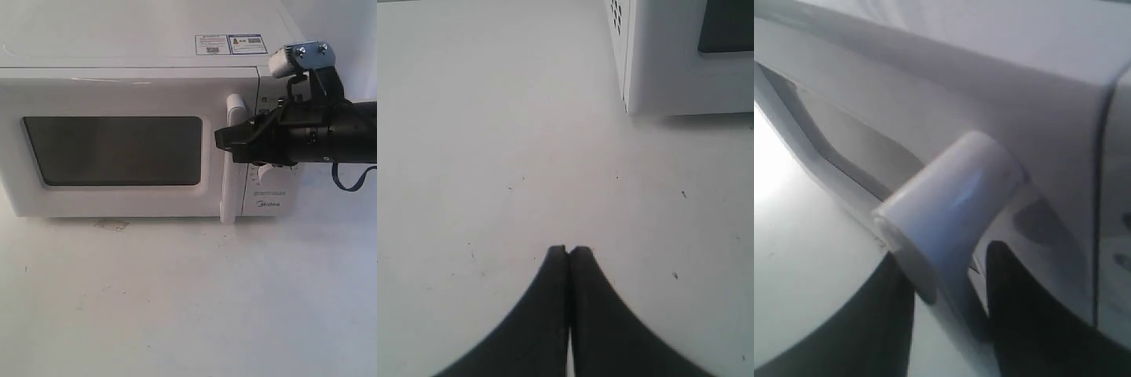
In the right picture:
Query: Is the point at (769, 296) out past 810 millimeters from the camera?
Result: no
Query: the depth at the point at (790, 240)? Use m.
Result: around 0.388 meters
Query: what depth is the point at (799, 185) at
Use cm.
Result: around 43.8 centimeters
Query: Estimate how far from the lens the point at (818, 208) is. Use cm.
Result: around 40.7 centimeters
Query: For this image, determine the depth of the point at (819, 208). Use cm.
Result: around 40.7 centimeters
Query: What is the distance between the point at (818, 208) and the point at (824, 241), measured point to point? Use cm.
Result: around 4.7 centimeters
